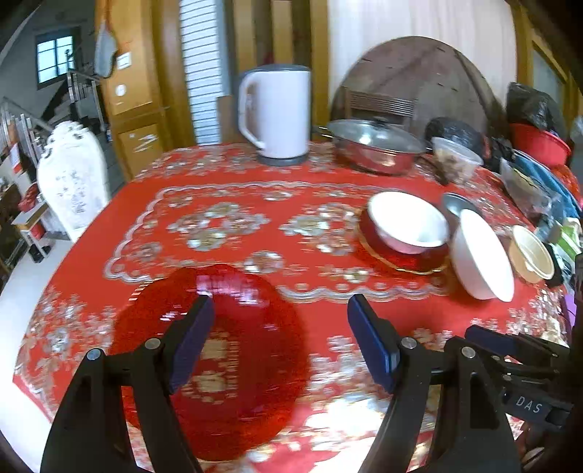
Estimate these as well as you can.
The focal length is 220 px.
the depth at pixel (209,211)? Reply in plain English.
Answer: The depth is 0.398 meters.
Depth of pixel (418,110) from the viewer? Reply in plain English.
Answer: Somewhere near 0.898 meters.
Give the depth of pixel (141,321) relative to the camera. Reply in plain English.
Answer: I'd say 0.189 meters.
Work out how much farther pixel (383,126) lies from the camera than pixel (296,290) does. Reply in plain English.
Answer: Just about 0.204 meters.
What's the z-distance of pixel (341,110) from the camera? Reply in plain English.
Answer: 0.955 meters, roughly.
How far does pixel (310,209) sit from pixel (341,110)? Reply in plain English.
Answer: I get 0.848 meters.
I'd like the distance from the camera to pixel (310,209). Reply in plain English.
Answer: Pixel (310,209) sits about 0.391 meters away.
What distance separates pixel (418,110) from pixel (383,126)? Reply in plain English.
Answer: Roughly 0.767 meters in a straight line.
